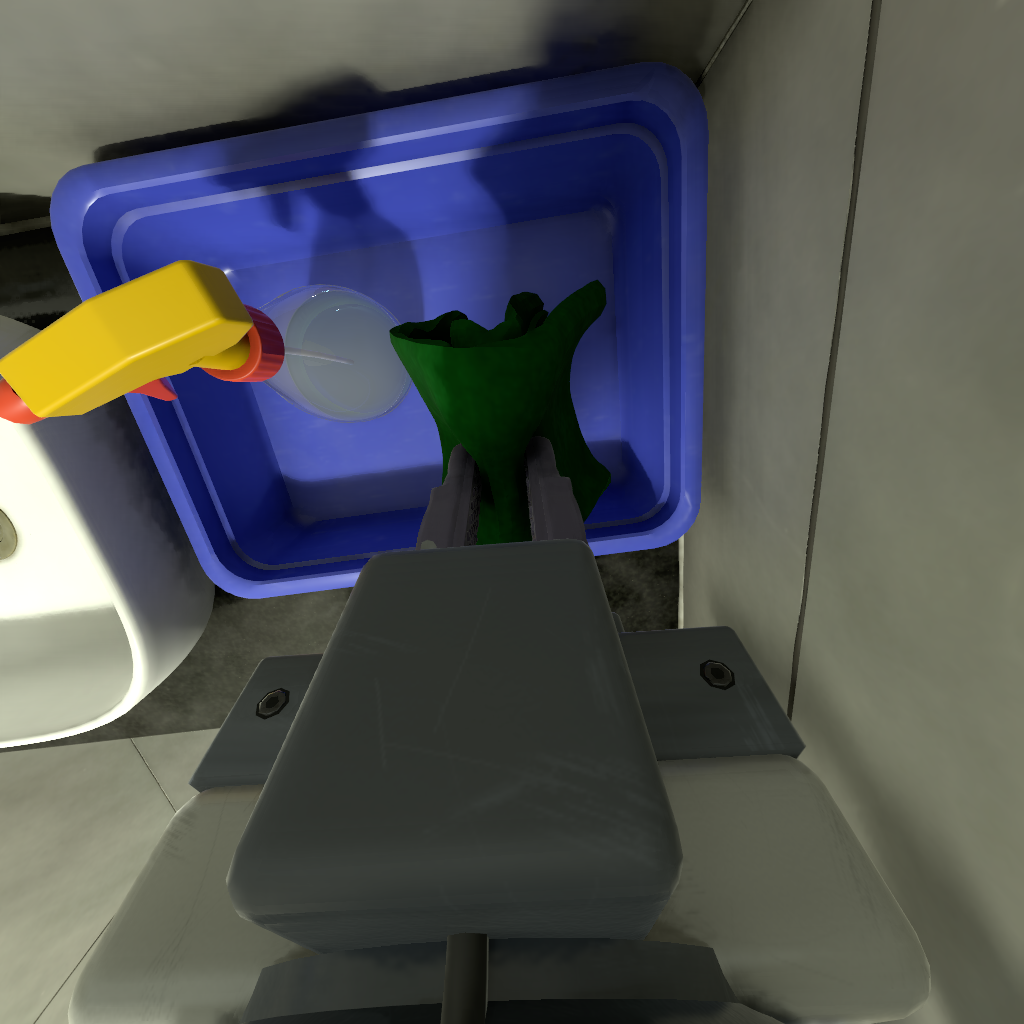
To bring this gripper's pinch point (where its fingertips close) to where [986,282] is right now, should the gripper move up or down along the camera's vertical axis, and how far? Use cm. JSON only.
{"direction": "up", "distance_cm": 4.8}

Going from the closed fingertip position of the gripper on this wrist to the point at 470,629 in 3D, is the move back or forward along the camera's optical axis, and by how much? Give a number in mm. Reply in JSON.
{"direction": "back", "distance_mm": 127}

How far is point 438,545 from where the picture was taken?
103 millimetres

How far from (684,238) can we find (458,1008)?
306 millimetres

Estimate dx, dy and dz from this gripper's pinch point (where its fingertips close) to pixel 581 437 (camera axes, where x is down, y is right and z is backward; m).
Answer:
(-0.021, 0.046, -0.064)

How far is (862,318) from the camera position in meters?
0.162

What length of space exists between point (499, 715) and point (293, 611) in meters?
0.462

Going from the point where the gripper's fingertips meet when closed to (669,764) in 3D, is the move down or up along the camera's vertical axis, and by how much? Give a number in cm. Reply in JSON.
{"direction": "down", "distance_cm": 5.6}

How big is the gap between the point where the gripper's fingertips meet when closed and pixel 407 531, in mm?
201

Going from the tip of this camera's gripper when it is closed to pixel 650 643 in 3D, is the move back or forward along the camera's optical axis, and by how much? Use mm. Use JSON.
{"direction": "back", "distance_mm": 105}

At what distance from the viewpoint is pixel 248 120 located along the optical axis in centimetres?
23.1

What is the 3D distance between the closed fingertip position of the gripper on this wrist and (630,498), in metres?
0.199

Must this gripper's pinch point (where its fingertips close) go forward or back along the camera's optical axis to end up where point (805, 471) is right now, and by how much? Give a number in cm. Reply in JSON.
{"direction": "forward", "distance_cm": 3.9}

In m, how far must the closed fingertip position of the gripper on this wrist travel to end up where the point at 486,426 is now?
0.045

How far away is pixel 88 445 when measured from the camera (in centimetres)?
25.9

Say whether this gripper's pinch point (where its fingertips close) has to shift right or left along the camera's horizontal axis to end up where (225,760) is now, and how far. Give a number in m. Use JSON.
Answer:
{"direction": "left", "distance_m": 0.035}

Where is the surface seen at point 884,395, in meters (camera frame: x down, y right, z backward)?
(-0.048, 0.154, -0.157)

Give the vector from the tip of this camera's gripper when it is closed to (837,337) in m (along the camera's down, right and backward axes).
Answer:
(-0.057, 0.155, -0.008)

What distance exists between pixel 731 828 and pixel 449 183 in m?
0.335

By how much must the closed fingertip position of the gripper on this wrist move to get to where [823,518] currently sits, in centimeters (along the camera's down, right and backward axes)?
(2.8, 16.7, -3.1)
